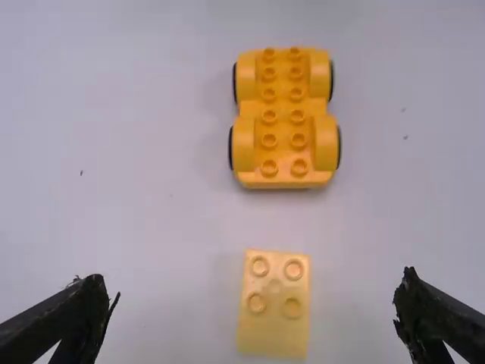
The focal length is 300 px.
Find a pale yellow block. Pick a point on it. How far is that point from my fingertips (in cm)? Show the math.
Where the fingertips would meet: pixel (250, 292), depth ≈ 9.5 cm
Pale yellow block: pixel (273, 327), depth ≈ 13.2 cm
Ahead = object depth − fingertip depth = 13.2 − 9.5 = 3.7 cm
Right of the fingertips ≈ 1.1 cm
Down from the fingertips ≈ 3.0 cm
Distance = √(ahead² + right² + down²) = √(3.7² + 1.1² + 3.0²) = 4.9 cm
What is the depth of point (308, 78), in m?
0.178
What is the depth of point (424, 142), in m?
0.182
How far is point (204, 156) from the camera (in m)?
0.190
